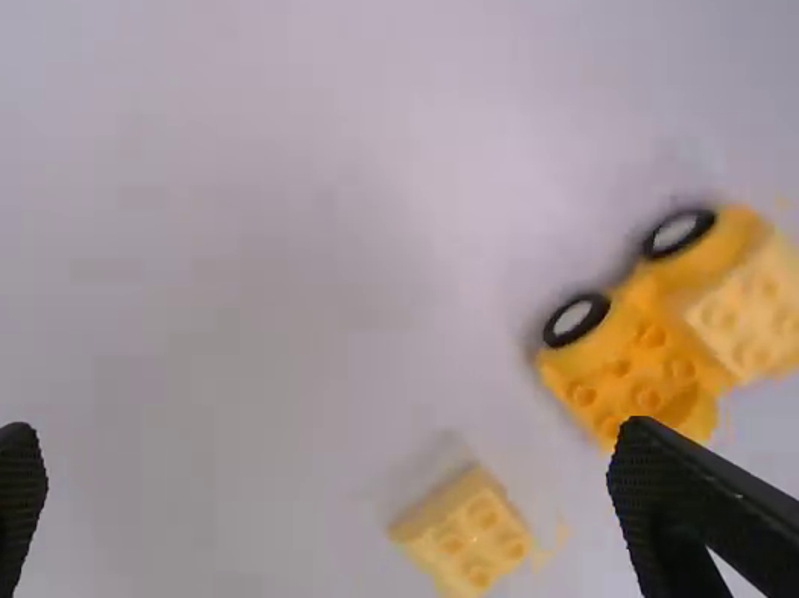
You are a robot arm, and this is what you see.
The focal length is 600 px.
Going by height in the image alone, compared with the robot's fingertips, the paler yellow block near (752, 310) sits higher.
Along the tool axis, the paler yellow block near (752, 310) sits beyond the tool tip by 91mm.
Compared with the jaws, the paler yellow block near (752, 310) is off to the right.
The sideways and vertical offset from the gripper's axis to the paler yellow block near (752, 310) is 138mm right and 32mm down.
